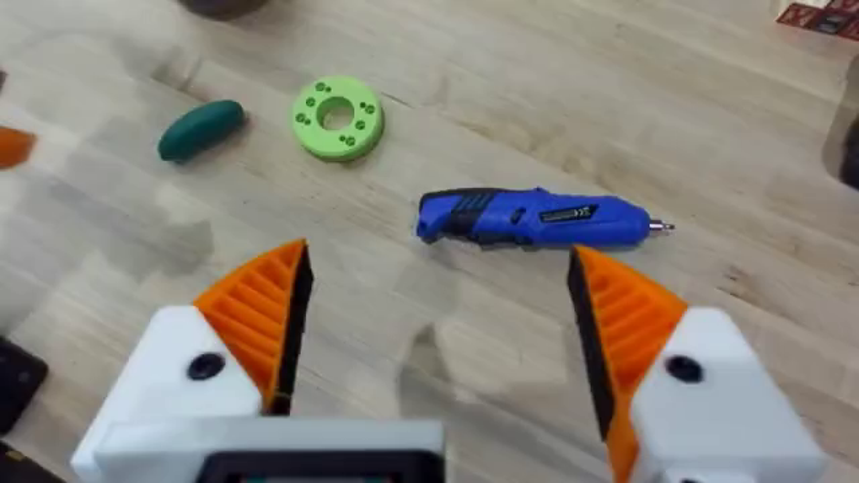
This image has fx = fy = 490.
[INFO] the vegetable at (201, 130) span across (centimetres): 4
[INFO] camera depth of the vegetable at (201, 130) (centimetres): 48
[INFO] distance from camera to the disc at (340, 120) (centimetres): 50
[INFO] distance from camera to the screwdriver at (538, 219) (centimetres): 42
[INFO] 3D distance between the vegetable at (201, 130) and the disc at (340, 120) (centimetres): 13
